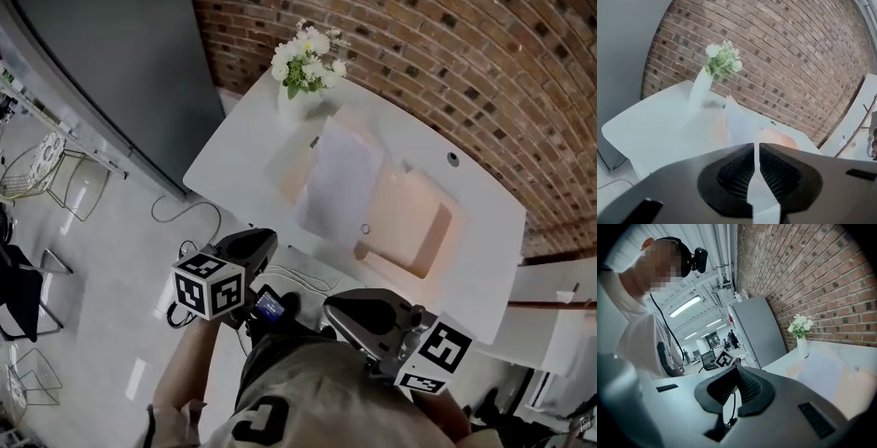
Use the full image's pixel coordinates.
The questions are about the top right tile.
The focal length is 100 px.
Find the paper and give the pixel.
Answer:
(739,122)

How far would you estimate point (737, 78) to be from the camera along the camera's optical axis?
2.174 feet

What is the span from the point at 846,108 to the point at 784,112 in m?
1.05

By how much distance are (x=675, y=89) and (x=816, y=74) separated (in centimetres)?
105.1

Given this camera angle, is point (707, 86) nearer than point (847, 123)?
Yes

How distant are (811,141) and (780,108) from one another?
46.1 centimetres

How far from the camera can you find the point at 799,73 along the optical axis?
638 mm

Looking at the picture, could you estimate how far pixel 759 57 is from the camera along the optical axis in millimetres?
590

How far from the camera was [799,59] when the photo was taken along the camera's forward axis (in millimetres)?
584

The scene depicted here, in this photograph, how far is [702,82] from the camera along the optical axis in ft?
1.29

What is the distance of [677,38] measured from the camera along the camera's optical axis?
1.702 ft

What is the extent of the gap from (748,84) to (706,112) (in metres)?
0.36

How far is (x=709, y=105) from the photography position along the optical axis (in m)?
0.54

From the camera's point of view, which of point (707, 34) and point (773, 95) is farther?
point (773, 95)

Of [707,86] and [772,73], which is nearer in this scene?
[707,86]

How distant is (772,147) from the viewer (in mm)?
95

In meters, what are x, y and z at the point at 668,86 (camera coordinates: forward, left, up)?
(0.677, 0.527, 0.175)

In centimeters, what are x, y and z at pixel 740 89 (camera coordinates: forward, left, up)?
(70.3, -2.6, 16.5)
